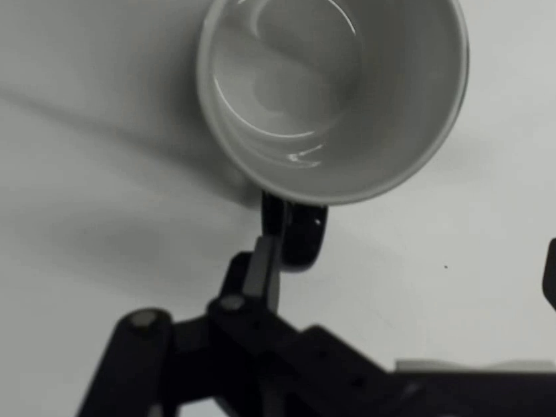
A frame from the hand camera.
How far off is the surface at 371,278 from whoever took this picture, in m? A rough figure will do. 0.28m.
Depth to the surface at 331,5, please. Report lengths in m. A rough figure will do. 0.23m.
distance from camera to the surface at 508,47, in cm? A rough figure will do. 25cm.
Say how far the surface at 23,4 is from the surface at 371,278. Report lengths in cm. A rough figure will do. 22cm.
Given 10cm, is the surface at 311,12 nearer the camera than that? No.
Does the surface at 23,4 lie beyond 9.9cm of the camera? Yes.
